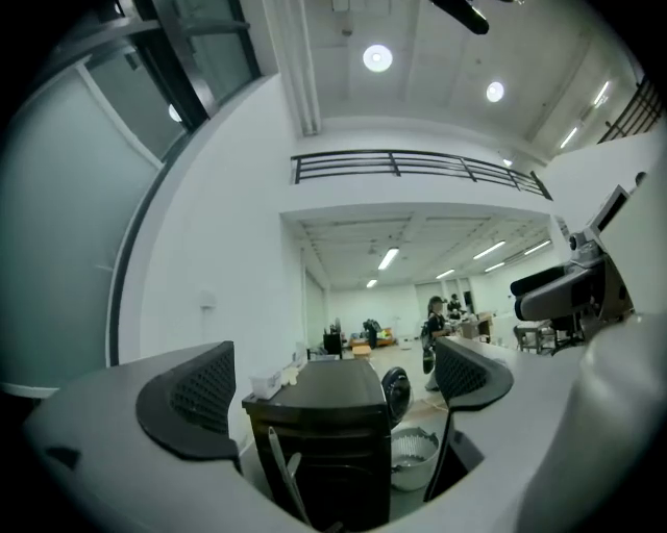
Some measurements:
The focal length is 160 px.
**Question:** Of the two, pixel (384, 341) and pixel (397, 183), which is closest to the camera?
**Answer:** Pixel (397, 183), I think.

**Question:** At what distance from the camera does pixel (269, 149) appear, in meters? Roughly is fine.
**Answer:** I'd say 1.5 meters.

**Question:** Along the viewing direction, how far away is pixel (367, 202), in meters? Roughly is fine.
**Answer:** Depth: 1.8 meters.

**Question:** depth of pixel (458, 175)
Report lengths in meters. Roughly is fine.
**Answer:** Depth: 2.1 meters.

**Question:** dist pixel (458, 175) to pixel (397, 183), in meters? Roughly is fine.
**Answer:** About 1.4 meters apart.

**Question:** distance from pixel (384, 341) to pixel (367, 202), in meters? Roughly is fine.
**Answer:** I'd say 5.7 meters.

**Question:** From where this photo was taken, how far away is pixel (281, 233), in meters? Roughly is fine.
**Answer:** 1.9 meters from the camera.

